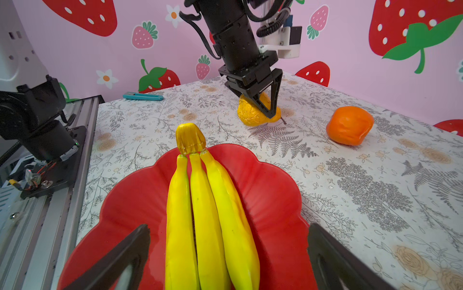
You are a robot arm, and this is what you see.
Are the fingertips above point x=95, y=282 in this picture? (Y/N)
Y
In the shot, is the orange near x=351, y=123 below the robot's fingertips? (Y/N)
N
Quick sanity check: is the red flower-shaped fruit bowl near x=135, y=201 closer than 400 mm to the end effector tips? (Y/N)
Y
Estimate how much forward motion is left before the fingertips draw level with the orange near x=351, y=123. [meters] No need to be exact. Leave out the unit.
0.22
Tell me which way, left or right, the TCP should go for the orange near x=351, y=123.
right
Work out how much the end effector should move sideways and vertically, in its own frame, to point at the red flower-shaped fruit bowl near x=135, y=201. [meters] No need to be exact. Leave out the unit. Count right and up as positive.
-0.13, -0.09
